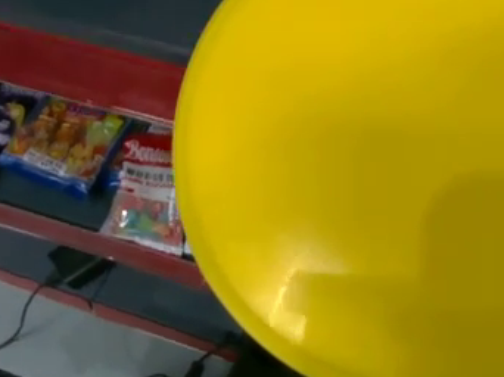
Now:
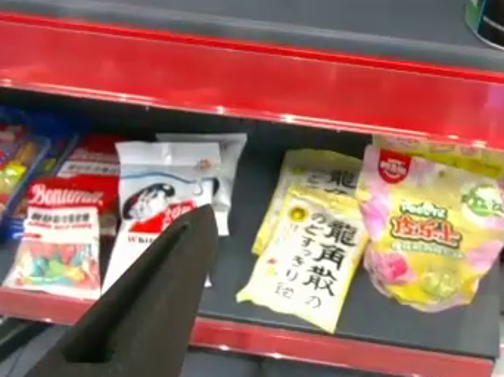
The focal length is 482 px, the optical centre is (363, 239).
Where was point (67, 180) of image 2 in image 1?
[158, 138]
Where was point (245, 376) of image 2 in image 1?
hidden
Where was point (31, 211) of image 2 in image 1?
[126, 165]
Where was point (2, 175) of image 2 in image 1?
[101, 127]
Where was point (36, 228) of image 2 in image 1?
[129, 183]
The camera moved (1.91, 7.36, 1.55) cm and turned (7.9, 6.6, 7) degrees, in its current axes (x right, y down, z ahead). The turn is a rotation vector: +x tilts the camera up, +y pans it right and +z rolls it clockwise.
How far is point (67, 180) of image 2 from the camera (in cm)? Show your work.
In image 1: (158, 138)
Lens distortion: small
Corrected for the turn = (158, 138) rotated by (-7.9, -6.6, -7) degrees = (85, 232)
Parallax in y = 232 - 180 = 52 px
Pixels from centre = 232 - 239 = -7 px
Depth = (focal length * move down - pixels from centre * move ahead) / parallax = (482 * 7.36 - (-7) * 1.55) / 52 = (3547.52 - (-10.85)) / 52 = 3558.37 / 52 = 68.4 cm
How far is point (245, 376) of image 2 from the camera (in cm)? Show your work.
In image 1: hidden, so can't triangulate
Estimated depth: about 98.5 cm
